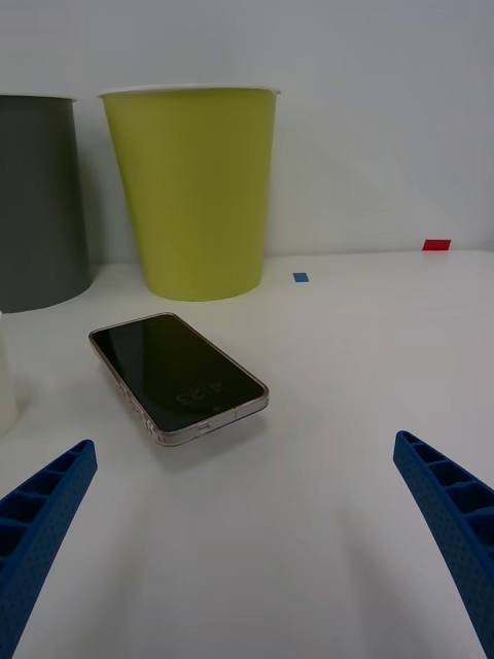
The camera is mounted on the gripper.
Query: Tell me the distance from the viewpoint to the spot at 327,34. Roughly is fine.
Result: Looks like 52 cm.
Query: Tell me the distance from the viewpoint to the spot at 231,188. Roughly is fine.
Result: Looks like 44 cm.
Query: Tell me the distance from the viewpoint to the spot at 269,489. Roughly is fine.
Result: Looks like 24 cm.
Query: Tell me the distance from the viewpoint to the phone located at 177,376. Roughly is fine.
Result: Looks like 28 cm.
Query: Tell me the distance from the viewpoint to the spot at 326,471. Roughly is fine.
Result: Looks like 25 cm.
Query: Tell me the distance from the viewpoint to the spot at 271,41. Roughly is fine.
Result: Looks like 51 cm.
